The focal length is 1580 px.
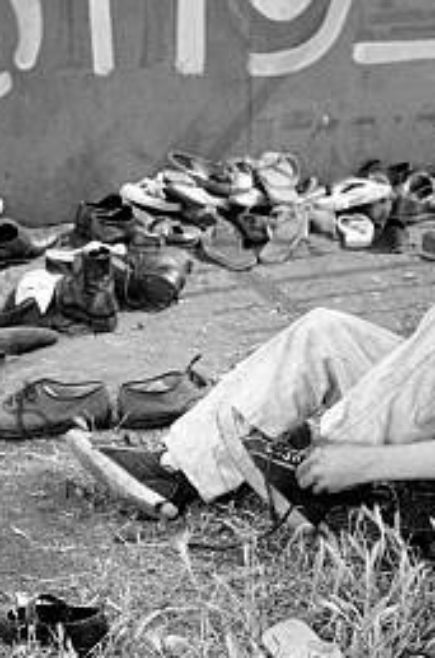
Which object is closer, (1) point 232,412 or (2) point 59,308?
(1) point 232,412

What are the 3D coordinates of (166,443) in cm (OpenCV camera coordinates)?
(-13, 29, 399)

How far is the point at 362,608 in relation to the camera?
3.37 metres

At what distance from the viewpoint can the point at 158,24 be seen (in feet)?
20.0

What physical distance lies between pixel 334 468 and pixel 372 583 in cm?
28

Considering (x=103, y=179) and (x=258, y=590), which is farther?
(x=103, y=179)

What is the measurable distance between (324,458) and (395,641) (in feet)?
1.56

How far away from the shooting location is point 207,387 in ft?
15.1

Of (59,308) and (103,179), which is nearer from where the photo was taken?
(59,308)

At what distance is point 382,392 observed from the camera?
3549mm

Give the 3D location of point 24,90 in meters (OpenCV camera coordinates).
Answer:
(-0.72, -0.89, 5.98)

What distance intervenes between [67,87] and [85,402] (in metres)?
1.97

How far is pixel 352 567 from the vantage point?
3479 mm

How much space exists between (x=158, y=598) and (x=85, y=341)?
1.73 meters

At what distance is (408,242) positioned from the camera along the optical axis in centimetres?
608

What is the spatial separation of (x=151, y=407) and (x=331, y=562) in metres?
1.01

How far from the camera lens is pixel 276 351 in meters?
3.81

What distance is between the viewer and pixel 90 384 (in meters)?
4.48

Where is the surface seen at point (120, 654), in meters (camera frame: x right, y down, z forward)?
(-0.20, 0.69, 3.29)

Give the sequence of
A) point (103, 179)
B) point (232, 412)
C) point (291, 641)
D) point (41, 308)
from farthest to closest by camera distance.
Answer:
point (103, 179)
point (41, 308)
point (232, 412)
point (291, 641)

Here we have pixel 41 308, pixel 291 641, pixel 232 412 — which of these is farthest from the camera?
pixel 41 308

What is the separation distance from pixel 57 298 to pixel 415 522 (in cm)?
200

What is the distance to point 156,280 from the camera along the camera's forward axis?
5378 millimetres
